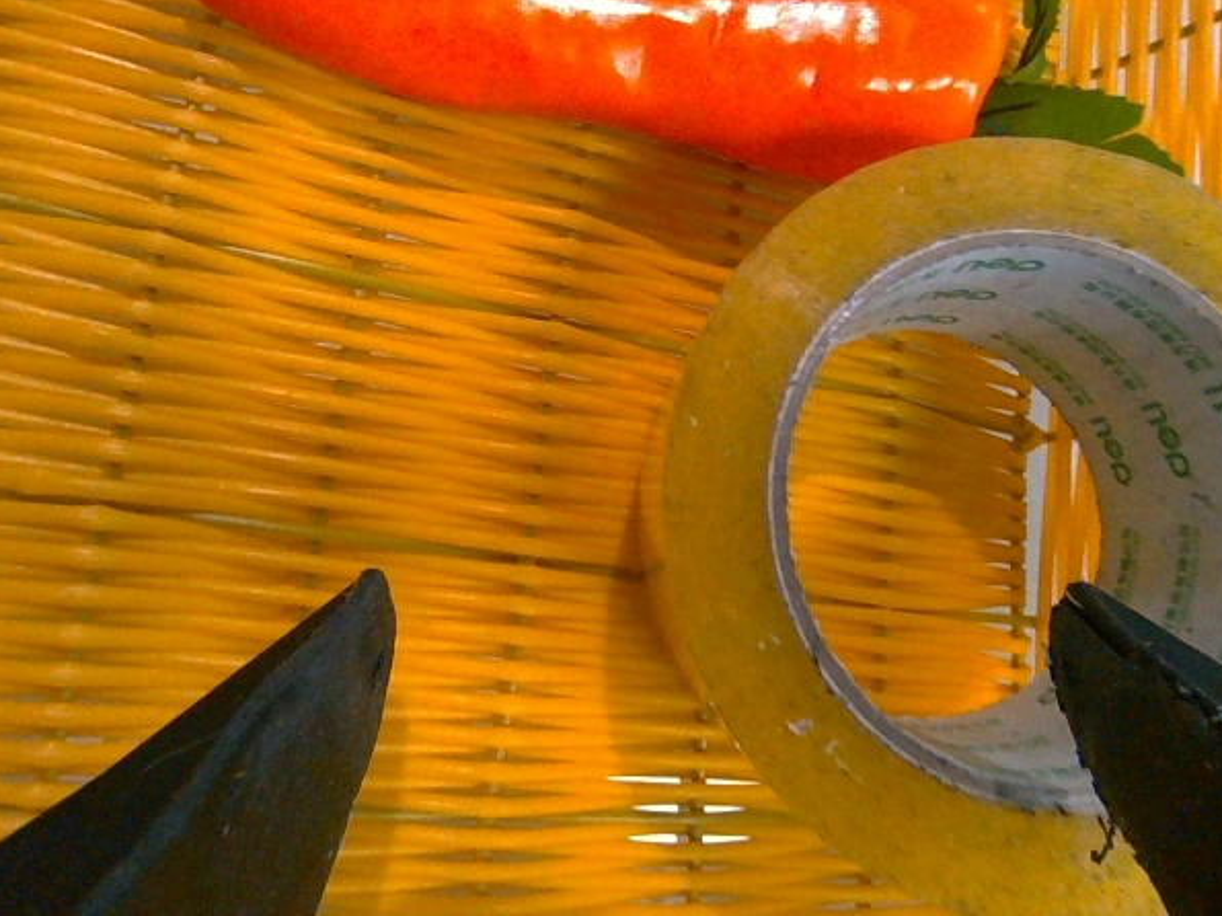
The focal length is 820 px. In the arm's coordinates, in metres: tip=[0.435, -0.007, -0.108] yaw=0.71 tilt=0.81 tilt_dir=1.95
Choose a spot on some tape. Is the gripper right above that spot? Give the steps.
Tape: at (1081, 263)
Spot straight below the gripper: (694, 607)
Gap right in the image ≈ 0.057 m
Gap up in the image ≈ 0.053 m
Image right, in the arm's axes = (cos(yaw), sin(yaw)) = (cos(0.71), sin(0.71)) = (0.758, 0.652)
Image up, in the arm's axes = (-sin(yaw), cos(yaw)) = (-0.652, 0.758)
Move = gap right × image right + gap up × image up = 0.057 × (0.758, 0.652) + 0.053 × (-0.652, 0.758) = (0.009, 0.077) m
New position = tip + move = (0.435, -0.007) + (0.009, 0.077) = (0.444, 0.070) m
Length of the move = √(0.009² + 0.077²) = 0.078 m
Lined up (within 0.02 m)? 0.078 ≥ 0.02, so no
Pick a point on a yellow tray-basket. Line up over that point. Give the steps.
Yellow tray-basket: at (319, 329)
Spot straight below the gripper: (694, 607)
Gap right in the image ≈ -0.050 m
Gap up in the image ≈ 0.046 m
Image right, in the arm's axes = (cos(yaw), sin(yaw)) = (cos(0.71), sin(0.71)) = (0.758, 0.652)
Image up, in the arm's axes = (-sin(yaw), cos(yaw)) = (-0.652, 0.758)
Move = gap right × image right + gap up × image up = -0.050 × (0.758, 0.652) + 0.046 × (-0.652, 0.758) = (-0.068, 0.002) m
New position = tip + move = (0.435, -0.007) + (-0.068, 0.002) = (0.367, -0.005) m
Length of the move = √((-0.068)² + 0.002²) = 0.068 m
Already lined up (within 0.02 m)? 0.068 ≥ 0.02, so no
